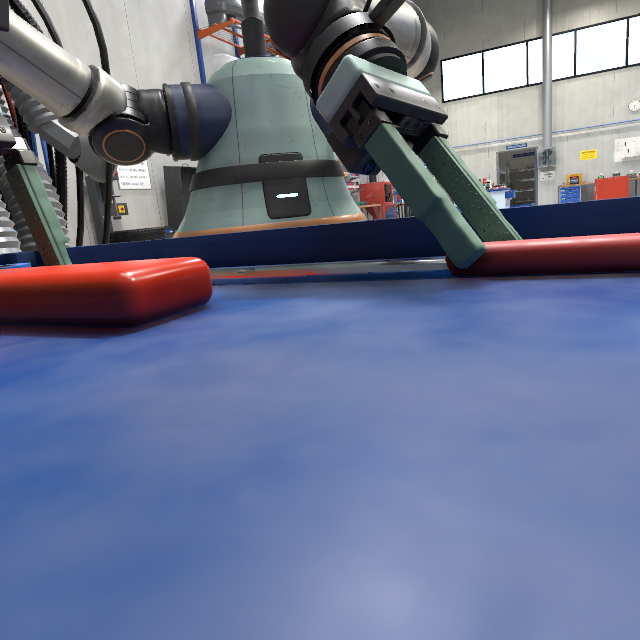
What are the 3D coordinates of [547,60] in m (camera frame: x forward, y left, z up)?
(13.842, -6.496, 7.409)

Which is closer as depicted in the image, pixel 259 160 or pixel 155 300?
pixel 155 300

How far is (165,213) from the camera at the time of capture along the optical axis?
258.58 inches

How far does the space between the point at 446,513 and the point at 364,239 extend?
1.265 ft

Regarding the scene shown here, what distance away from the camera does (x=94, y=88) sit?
2.233 feet

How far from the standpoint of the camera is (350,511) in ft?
0.26

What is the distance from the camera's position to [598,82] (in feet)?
44.88

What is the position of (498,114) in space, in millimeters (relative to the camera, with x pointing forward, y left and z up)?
(14971, -5512, 6346)

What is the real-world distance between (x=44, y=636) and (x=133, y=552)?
16mm

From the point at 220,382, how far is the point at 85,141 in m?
2.43

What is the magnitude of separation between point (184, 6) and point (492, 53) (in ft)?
36.58

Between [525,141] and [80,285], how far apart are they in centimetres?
1677.6

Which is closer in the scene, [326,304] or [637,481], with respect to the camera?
[637,481]

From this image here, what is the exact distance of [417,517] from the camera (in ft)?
0.25

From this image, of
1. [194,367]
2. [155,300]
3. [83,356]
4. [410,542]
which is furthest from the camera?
[155,300]

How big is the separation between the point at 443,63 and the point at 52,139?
1583.6 centimetres

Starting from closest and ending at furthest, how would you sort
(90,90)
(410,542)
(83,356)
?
(410,542)
(83,356)
(90,90)

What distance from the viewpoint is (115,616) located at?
0.204ft

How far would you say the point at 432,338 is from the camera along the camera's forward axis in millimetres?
173

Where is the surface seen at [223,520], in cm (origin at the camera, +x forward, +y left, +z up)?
(8.0, 1.6, -3.3)

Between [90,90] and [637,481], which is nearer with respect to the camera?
[637,481]

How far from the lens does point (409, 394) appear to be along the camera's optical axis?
12.4cm

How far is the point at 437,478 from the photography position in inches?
3.37
